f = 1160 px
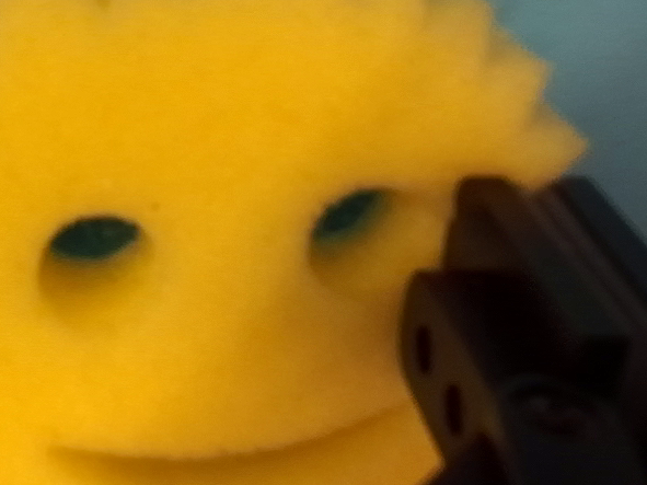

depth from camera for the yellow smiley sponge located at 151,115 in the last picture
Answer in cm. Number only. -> 14.0
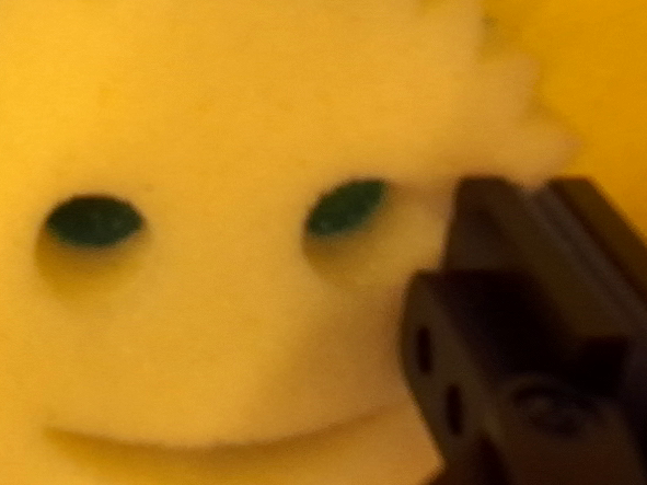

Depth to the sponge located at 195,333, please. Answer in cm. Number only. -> 15.8
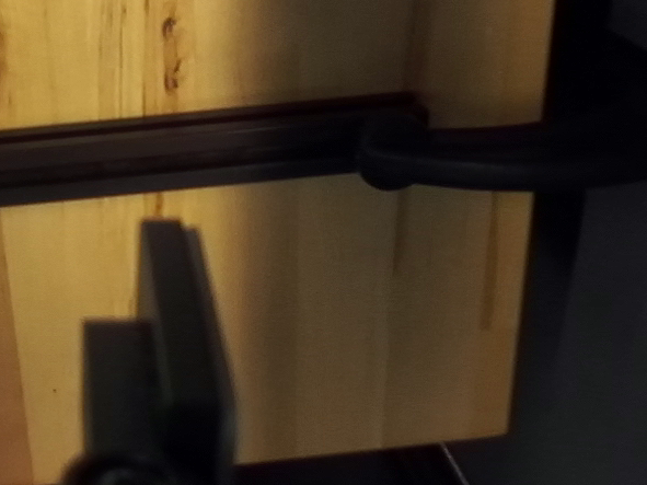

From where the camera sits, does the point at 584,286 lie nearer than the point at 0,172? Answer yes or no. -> No
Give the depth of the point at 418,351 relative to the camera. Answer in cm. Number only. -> 46.6
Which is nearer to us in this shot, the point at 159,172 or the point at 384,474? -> point at 159,172
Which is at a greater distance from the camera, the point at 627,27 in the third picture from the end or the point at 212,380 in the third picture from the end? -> point at 627,27 in the third picture from the end
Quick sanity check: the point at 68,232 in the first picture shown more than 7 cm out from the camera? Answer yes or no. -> Yes
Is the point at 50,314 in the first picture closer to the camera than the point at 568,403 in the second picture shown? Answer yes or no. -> No
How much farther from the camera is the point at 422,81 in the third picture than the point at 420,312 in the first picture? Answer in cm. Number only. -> 26.4
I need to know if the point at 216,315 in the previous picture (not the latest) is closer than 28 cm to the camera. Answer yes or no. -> Yes
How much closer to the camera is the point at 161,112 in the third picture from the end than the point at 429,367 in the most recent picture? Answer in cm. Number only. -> 33.0
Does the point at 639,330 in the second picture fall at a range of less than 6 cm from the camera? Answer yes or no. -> No
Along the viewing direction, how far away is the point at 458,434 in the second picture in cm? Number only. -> 13.7
